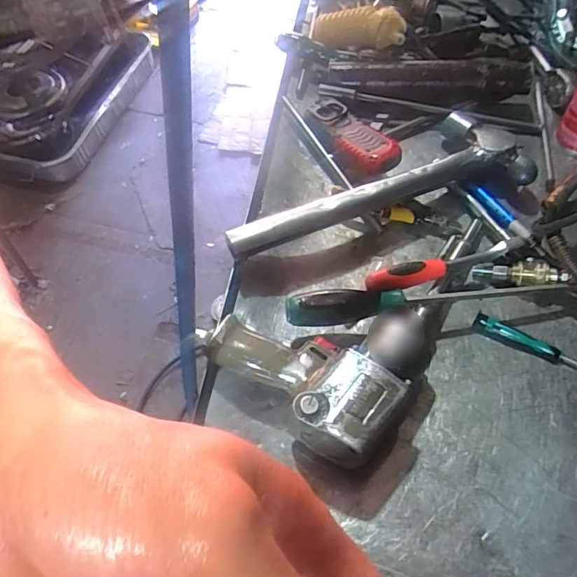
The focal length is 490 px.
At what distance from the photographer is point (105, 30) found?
177.7cm

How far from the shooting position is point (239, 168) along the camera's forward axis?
177.7 cm

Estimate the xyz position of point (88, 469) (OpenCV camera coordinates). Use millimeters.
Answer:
(-52, 47, 130)

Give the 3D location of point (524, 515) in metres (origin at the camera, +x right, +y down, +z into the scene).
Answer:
(0.195, 0.188, 0.400)

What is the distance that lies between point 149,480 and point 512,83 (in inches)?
27.61

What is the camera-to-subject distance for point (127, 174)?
1.751 meters

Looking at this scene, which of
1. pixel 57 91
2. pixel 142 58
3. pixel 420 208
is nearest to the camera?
pixel 420 208

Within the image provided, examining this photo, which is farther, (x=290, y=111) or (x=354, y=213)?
(x=290, y=111)

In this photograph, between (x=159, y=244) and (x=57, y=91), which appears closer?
(x=159, y=244)

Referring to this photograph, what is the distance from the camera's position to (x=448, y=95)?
67.4cm

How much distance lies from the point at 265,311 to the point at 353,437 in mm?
176

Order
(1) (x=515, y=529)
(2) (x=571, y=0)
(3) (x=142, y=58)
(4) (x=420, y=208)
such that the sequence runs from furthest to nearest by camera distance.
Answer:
(3) (x=142, y=58), (2) (x=571, y=0), (4) (x=420, y=208), (1) (x=515, y=529)

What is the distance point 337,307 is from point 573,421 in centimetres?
24.4

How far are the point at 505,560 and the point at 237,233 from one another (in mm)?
367

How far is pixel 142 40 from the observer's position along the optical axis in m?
2.334

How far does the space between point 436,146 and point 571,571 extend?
48.7 centimetres

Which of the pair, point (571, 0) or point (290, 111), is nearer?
point (290, 111)

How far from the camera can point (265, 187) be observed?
59.3 cm

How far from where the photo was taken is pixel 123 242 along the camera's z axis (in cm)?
162.4

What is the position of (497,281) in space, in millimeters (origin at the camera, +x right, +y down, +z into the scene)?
(232, -7, 537)

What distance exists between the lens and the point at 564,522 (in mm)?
397

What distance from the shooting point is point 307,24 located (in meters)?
0.759

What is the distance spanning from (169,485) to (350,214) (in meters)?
0.432
